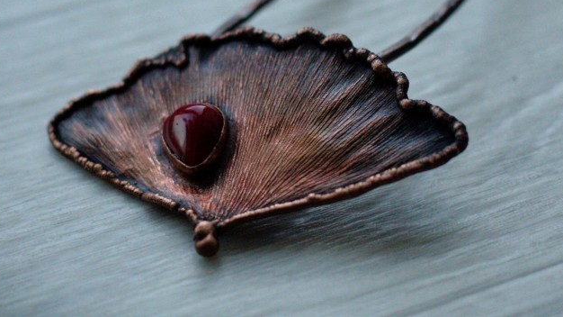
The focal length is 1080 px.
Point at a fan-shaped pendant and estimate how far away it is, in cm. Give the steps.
Pixel: (254, 129)
Edge pixels: (53, 136), (456, 122)
Apparent size = √((456 − 53)² + (136 − 122)²) = 403 px
True size ≈ 5.8 cm
Depth = focal length × true size / apparent size = 1080 × 5.8 / 403 = 15.5 cm
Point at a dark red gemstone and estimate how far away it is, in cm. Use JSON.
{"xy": [194, 133], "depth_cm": 15.2}
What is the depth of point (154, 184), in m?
0.154
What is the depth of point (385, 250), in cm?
14.7
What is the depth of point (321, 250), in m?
0.148
